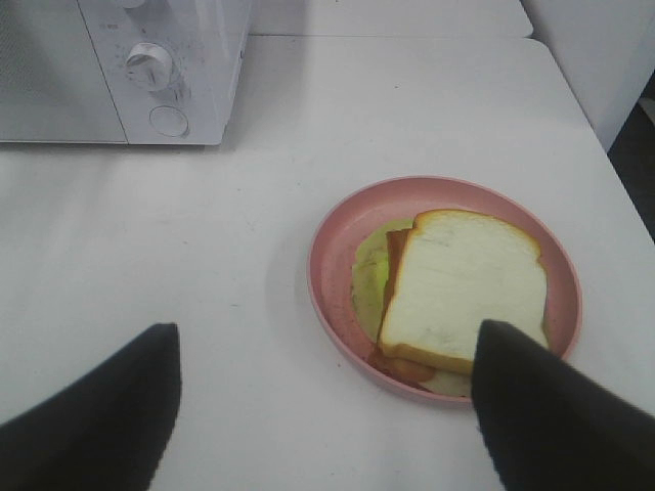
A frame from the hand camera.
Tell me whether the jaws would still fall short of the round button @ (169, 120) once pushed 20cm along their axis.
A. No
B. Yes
B
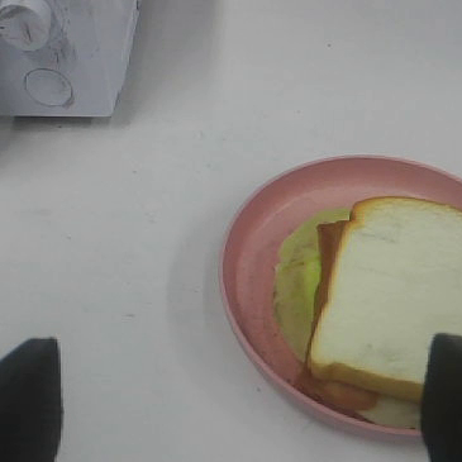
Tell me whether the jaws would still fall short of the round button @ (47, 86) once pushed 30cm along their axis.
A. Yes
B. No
A
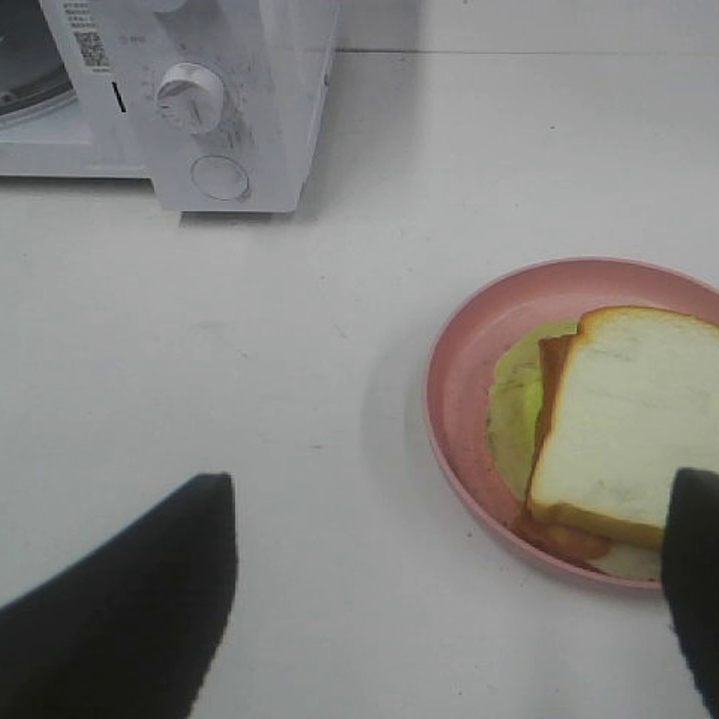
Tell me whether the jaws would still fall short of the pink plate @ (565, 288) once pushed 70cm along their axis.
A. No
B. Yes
A
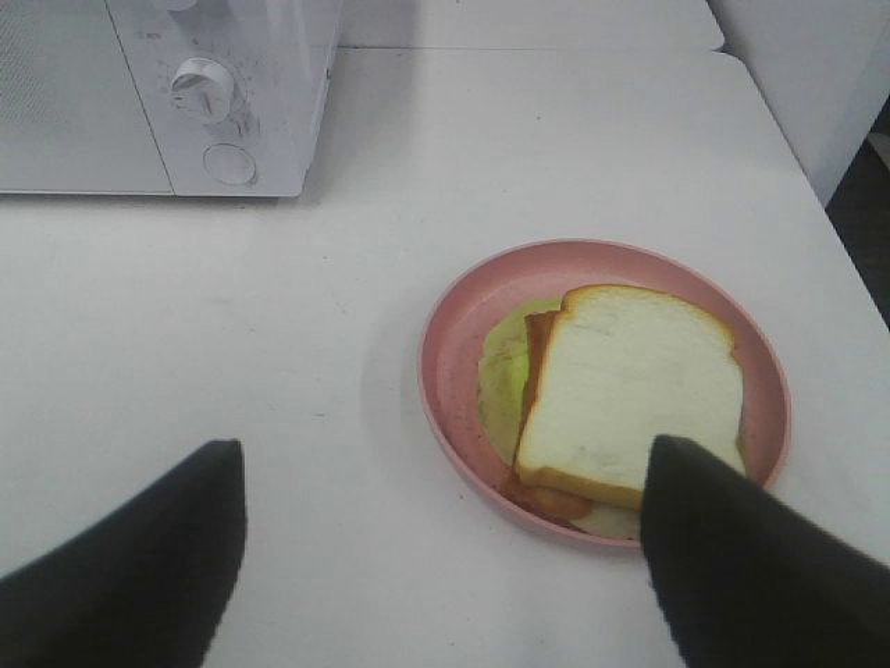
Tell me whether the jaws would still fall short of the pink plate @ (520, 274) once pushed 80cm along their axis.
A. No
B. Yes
A
